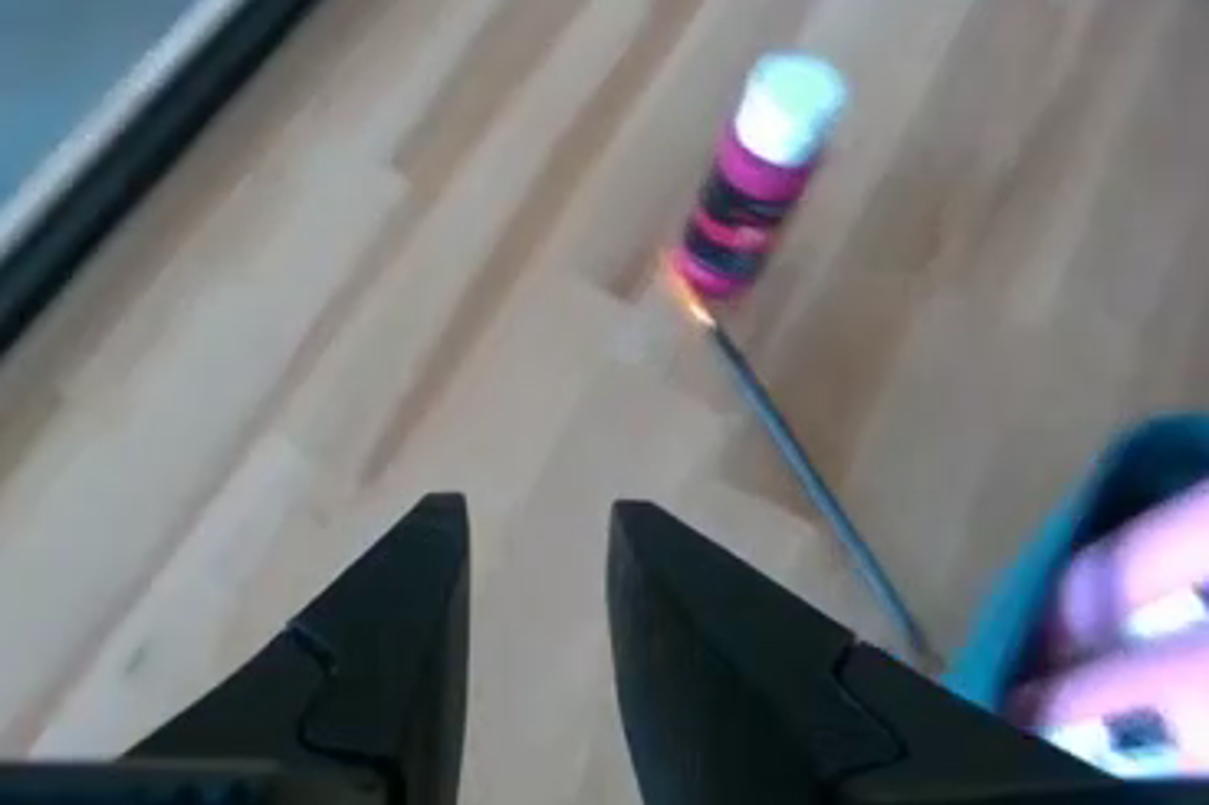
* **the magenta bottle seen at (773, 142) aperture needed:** 1.2in
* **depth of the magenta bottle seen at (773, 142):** 12.8in
